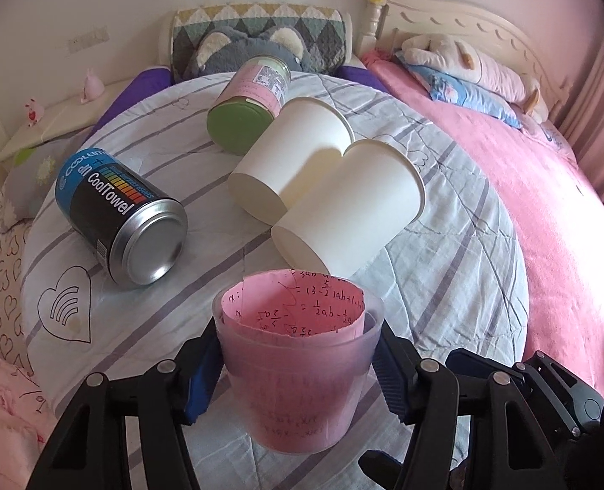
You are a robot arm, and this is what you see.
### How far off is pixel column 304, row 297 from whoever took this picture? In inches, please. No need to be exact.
I'd say 5 in.

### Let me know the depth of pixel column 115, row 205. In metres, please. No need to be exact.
The depth is 0.12 m.

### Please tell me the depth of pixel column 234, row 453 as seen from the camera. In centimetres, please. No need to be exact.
Estimated at 11 cm.

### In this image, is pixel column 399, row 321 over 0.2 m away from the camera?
No.

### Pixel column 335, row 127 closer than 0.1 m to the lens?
No.

